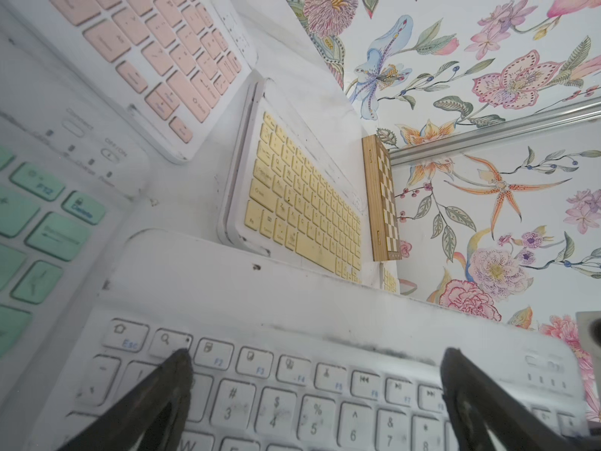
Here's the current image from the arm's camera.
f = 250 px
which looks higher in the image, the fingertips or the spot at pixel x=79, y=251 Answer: the spot at pixel x=79, y=251
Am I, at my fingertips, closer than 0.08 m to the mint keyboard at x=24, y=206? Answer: no
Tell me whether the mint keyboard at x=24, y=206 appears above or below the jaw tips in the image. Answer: above
